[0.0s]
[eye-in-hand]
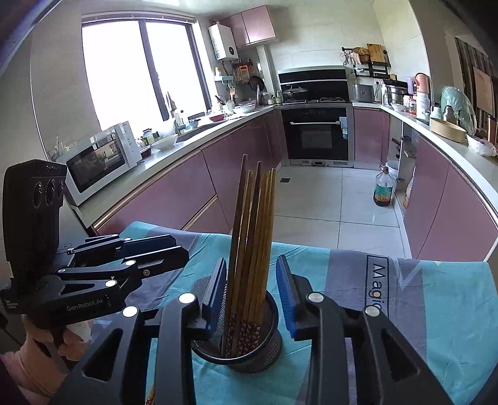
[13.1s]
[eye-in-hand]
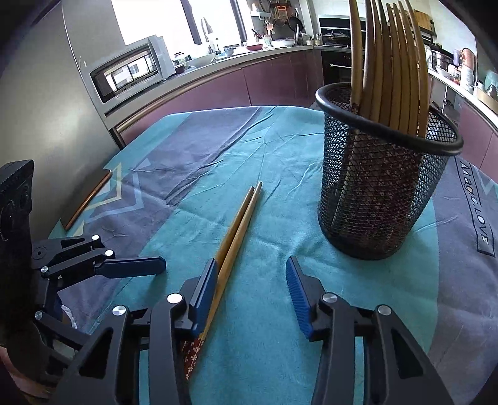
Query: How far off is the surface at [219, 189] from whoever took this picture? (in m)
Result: 0.19
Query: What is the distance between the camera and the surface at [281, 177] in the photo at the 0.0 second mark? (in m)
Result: 2.15
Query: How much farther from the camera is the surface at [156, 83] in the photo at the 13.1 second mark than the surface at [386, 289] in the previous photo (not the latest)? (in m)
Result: 0.41
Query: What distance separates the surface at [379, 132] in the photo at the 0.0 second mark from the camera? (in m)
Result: 1.60
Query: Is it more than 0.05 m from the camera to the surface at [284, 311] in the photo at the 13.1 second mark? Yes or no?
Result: Yes
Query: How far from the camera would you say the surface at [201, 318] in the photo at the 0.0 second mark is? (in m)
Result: 0.07
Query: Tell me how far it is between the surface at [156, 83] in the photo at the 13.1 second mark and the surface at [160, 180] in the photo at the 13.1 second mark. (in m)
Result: 0.73
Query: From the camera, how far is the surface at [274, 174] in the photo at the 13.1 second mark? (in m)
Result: 0.19
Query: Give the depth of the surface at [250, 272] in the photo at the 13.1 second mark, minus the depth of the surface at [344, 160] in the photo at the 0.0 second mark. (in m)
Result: -1.88
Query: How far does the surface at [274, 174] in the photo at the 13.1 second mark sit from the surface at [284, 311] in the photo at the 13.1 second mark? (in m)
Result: 0.13
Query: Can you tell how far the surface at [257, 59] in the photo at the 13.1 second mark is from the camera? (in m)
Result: 0.86
